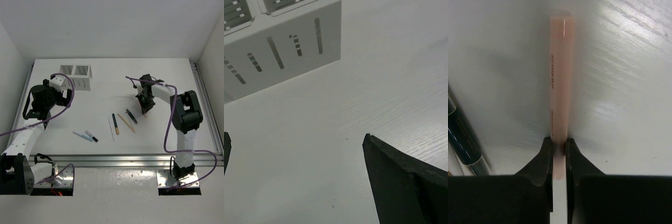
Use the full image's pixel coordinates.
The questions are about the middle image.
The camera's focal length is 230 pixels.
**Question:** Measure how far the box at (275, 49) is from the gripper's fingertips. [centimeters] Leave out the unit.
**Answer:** 18.5

